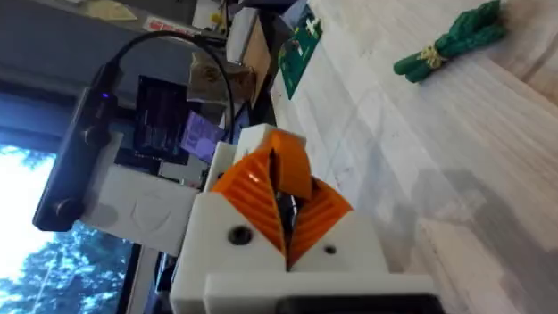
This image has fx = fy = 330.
Of the spot at (x=212, y=260) and the dark-green vegetable at (x=453, y=36), which sits deeper in the scene?
=> It's the dark-green vegetable at (x=453, y=36).
Estimate depth: the spot at (x=444, y=237). (in cm)
=> Depth: 27.0 centimetres.
between the spot at (x=8, y=60) and the spot at (x=12, y=283) which is further from camera
=> The spot at (x=12, y=283) is deeper.
What's the distance to the spot at (x=388, y=28) from the camera position in cm?
=> Around 40.8 centimetres.
Is the spot at (x=115, y=21) less than 150 centimetres from the camera? True or false?
=> False
how far away is the dark-green vegetable at (x=453, y=36) from the spot at (x=187, y=260)
(in cm)
=> It's about 27.2 centimetres.
